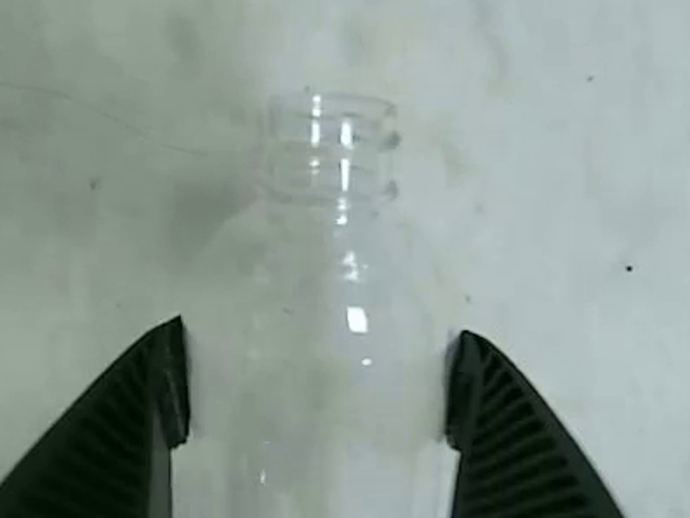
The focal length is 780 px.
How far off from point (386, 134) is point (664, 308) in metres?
0.068

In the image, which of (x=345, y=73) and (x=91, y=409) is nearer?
(x=91, y=409)

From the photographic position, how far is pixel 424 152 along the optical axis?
6.14 inches

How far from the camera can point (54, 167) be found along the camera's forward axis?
0.155 meters

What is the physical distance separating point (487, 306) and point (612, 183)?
0.035 m

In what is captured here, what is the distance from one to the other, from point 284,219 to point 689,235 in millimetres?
82

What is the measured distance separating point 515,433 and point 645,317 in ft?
0.222

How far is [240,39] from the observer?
0.494 ft

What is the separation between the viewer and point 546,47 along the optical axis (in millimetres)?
153

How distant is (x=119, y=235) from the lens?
15.8 cm

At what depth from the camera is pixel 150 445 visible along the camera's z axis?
10.7 cm

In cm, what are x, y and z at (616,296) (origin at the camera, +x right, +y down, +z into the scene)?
(5.6, 0.8, 16.3)

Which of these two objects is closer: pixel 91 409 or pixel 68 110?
pixel 91 409

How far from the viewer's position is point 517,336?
6.46 inches

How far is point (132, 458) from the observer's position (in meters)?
0.103

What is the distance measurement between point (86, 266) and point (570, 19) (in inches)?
4.22

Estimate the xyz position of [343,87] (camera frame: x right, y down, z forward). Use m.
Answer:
(0.000, -0.033, 0.153)

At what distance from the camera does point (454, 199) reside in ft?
0.518

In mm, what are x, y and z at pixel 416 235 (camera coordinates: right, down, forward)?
(14, -5, 157)

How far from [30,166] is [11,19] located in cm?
2.7
